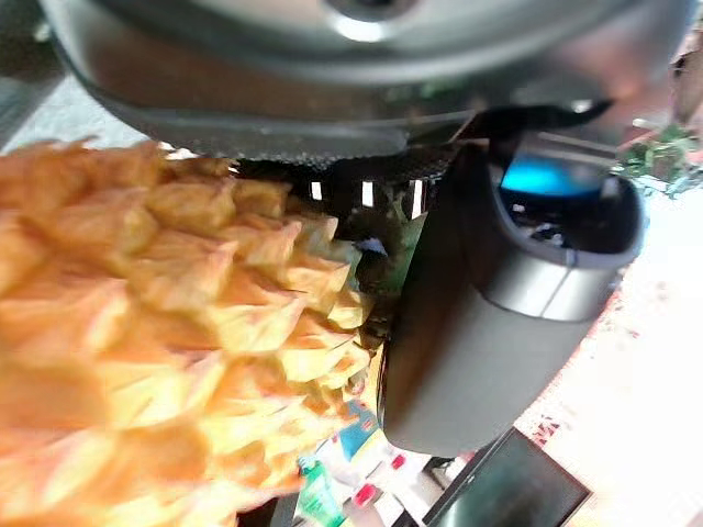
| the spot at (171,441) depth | 7.3 cm. |
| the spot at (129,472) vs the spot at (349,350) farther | The spot at (349,350). |
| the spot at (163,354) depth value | 7.0 cm. |
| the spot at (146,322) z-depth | 7.0 cm. |
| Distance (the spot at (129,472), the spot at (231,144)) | 6.9 cm. |
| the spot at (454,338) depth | 6.0 cm. |
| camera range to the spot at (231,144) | 6.0 cm. |
